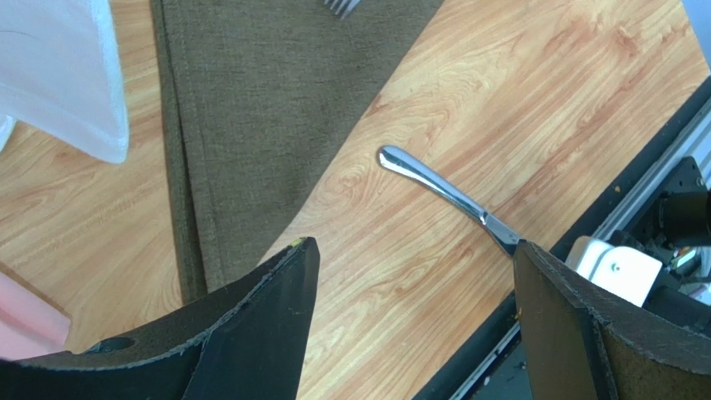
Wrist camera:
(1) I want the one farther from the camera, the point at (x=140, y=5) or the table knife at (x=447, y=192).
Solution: Comparing how far the point at (x=140, y=5) and the table knife at (x=447, y=192) are from the camera, the farther is the table knife at (x=447, y=192).
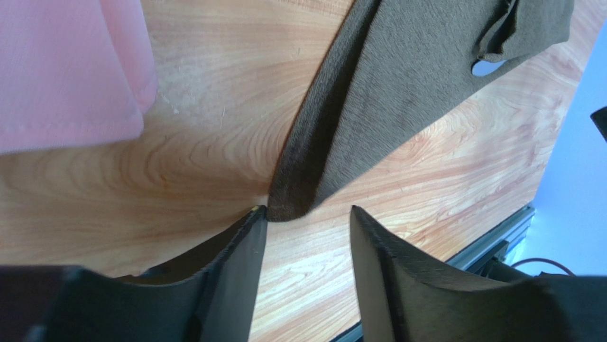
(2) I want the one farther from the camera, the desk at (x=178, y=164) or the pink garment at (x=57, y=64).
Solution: Comparing how far the desk at (x=178, y=164) and the pink garment at (x=57, y=64) are from the camera, the farther is the desk.
